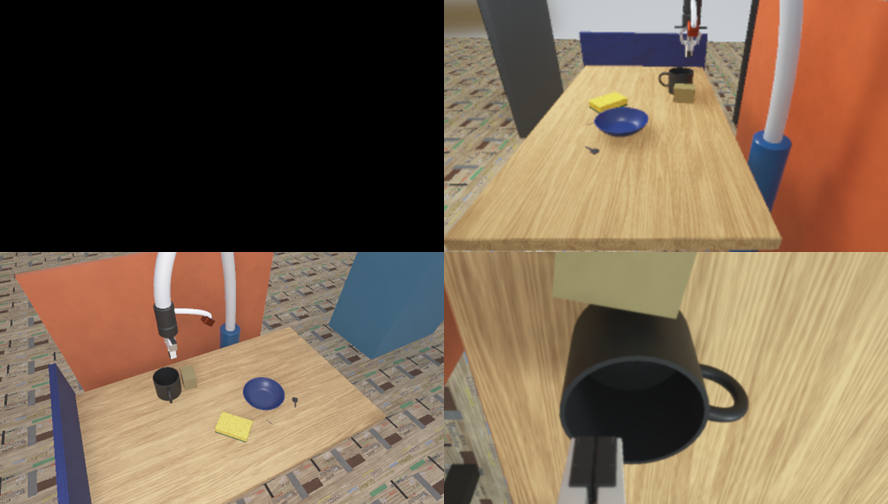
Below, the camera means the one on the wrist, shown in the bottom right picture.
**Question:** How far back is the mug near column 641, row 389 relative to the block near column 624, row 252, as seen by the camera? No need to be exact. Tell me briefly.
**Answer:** It's 114 millimeters deeper.

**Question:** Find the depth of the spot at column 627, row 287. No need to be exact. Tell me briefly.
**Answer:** Its depth is about 192 millimeters.

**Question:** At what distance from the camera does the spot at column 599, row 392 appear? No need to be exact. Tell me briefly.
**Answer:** 277 millimeters, roughly.

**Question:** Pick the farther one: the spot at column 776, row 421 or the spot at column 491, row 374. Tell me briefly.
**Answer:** The spot at column 776, row 421 sits farther back.

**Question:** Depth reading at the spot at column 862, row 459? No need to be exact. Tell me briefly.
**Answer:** Depth: 387 millimeters.

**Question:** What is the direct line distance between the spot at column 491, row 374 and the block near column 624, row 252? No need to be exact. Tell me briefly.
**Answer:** Estimated: 160 millimeters.

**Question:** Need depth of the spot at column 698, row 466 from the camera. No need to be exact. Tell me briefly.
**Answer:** Roughly 370 millimeters.

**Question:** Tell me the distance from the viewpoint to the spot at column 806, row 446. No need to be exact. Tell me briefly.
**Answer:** Roughly 366 millimeters.

